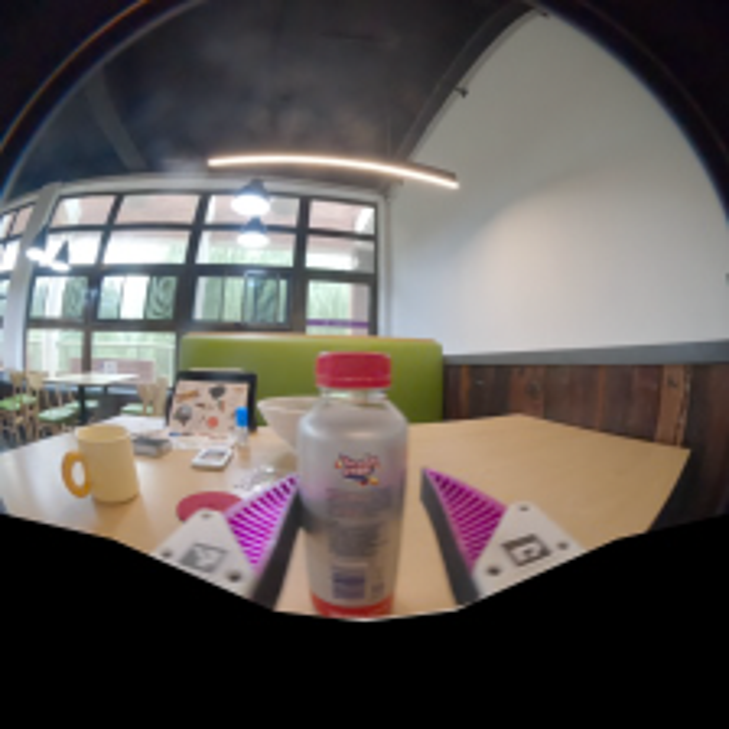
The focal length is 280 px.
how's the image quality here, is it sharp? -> it's fairly soft and blurry, with strong fisheye distortion and black edges.
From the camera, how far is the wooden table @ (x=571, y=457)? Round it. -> around 0.4 metres
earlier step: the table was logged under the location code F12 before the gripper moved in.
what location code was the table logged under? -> f12
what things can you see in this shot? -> a bottle with a red cap, a yellow mug, a bowl, a sticker-covered dark-edged panel, a red disc, gripper fingers, tables, chairs, a green bench back, windows and lights.
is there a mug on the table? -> yes, there is
